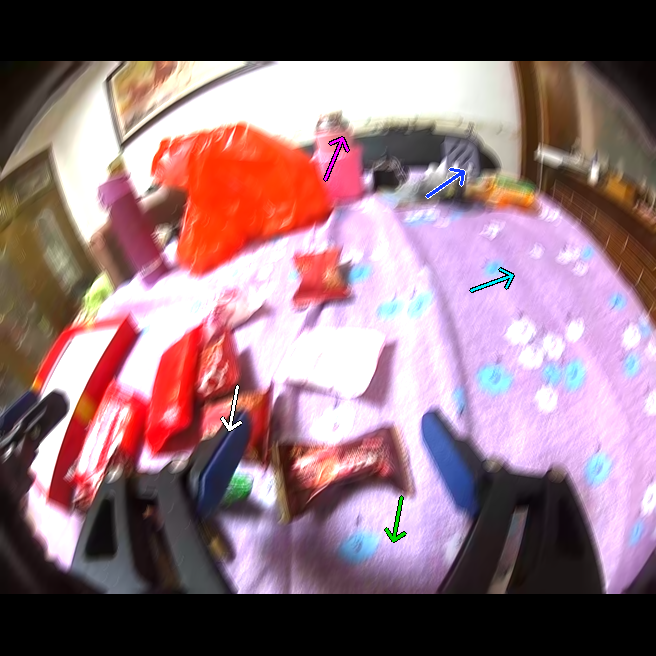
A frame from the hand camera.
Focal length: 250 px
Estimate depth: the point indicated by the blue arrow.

~12.0 in.

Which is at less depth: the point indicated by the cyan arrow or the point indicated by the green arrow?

The point indicated by the green arrow.

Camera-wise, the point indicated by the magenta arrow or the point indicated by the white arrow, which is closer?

The point indicated by the white arrow.

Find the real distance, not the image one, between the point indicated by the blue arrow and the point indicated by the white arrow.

~18.0 in.

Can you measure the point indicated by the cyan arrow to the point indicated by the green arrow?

~9.9 in.

